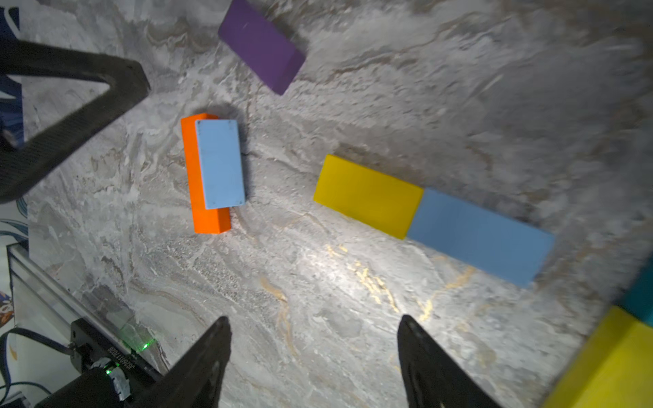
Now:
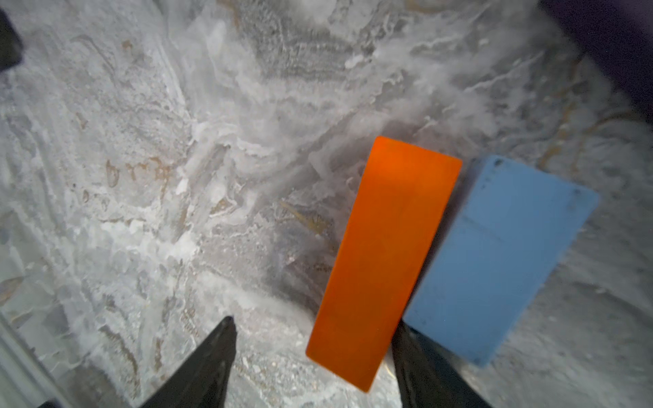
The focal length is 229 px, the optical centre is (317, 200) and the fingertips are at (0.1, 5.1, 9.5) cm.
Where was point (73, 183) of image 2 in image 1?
[77, 175]
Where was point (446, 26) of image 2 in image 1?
[207, 58]
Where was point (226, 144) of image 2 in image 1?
[141, 132]
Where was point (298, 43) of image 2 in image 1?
[160, 75]
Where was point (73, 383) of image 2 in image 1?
[92, 301]
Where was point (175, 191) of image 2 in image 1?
[124, 164]
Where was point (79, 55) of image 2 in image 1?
[70, 101]
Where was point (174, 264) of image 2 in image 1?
[130, 205]
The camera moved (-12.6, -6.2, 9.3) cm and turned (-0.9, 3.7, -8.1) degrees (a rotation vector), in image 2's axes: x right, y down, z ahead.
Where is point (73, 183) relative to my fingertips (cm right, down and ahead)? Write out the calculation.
In image 1: (77, 175)
Lens distortion: small
Corrected for the turn = (77, 175) rotated by (0.9, -3.7, 8.1) degrees = (50, 132)
Shift in y = 132 - 183 = -51 px
Pixels from centre = 132 - 200 = -68 px
Depth = (focal length · move down - pixels from centre · move ahead) / shift = (229 · (-6.2) - (-68) · 9.3) / (-51) = (-1419.8 - (-632.4)) / (-51) = -787.4 / (-51) = 15.4 cm
Right of the camera = (x - centre x) · depth / focal length = (73 - 317) · 15.4 / 229 = -16.4 cm
Down from the camera = (y - centre y) · depth / focal length = (183 - 200) · 15.4 / 229 = -1.1 cm
Offset = (right, down, depth) - fingertips = (-16.4, -1.1, 15.4) - (0.1, 5.1, 9.5) = (-16.5, -6.2, 5.9) cm
Between the fingers? no
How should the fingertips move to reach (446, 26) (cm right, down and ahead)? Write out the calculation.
In image 1: (207, 58)
Lens distortion: small
Corrected for the turn = (207, 58) rotated by (0.9, -3.7, 8.1) degrees = (210, 33)
Shift in x = 210 - 446 = -236 px
Pixels from centre = 210 - 317 = -107 px
Depth = (focal length · move right - pixels from centre · move ahead) / shift = (229 · (-12.6) - (-107) · 9.3) / (-236) = (-2885.4 - (-995.1)) / (-236) = -1890.3 / (-236) = 8.0 cm
Right of the camera ≈ 4.5 cm
Down from the camera ≈ -5.7 cm
Offset = (right, down, depth) - fingertips = (4.5, -5.7, 8.0) - (0.1, 5.1, 9.5) = (4.4, -10.8, -1.5) cm
Between the fingers? no
